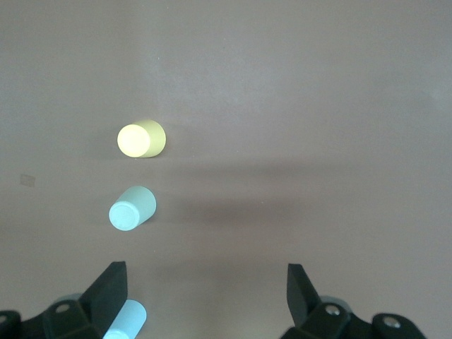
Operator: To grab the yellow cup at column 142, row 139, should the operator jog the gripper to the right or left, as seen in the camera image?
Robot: left
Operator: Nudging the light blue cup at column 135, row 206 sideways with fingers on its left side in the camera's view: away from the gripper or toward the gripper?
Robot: toward the gripper
